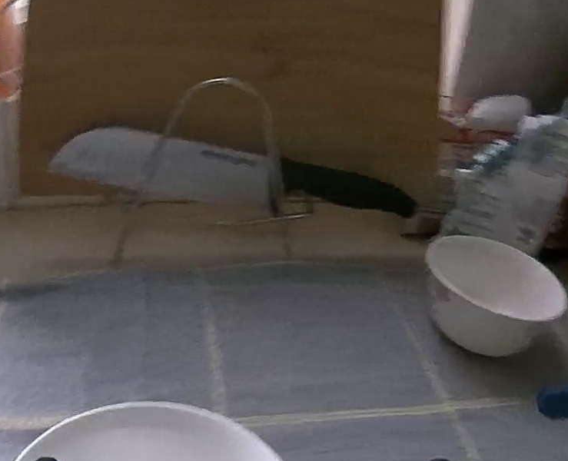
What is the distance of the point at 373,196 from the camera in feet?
1.57

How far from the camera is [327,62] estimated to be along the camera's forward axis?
1.530 feet

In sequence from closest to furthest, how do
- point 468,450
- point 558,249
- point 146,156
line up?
point 468,450, point 146,156, point 558,249

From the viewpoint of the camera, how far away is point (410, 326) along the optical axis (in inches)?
16.83

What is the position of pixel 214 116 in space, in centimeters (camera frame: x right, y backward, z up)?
(-5.3, -44.4, 9.1)

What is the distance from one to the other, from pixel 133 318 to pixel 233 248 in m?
0.13

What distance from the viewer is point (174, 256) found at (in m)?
0.47

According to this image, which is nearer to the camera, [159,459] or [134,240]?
[159,459]

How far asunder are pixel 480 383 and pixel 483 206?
0.20 metres

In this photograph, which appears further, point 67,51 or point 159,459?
point 67,51

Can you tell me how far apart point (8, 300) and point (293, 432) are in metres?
0.23

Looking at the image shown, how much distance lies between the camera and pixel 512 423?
348mm

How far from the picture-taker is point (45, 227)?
1.603 ft

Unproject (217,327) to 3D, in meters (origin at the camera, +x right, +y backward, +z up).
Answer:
(-0.046, -0.395, -0.068)

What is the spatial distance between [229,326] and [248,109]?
0.17 meters

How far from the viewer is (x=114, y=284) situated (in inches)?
16.66

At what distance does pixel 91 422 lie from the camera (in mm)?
219

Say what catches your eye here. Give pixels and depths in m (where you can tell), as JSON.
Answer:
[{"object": "black handle", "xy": [347, 186], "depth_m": 0.471}, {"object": "crumpled printed bag", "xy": [521, 190], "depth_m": 0.516}, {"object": "wire rack", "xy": [268, 135]}, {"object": "single small white bowl", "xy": [494, 294]}, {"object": "bamboo cutting board", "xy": [237, 37], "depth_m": 0.443}]
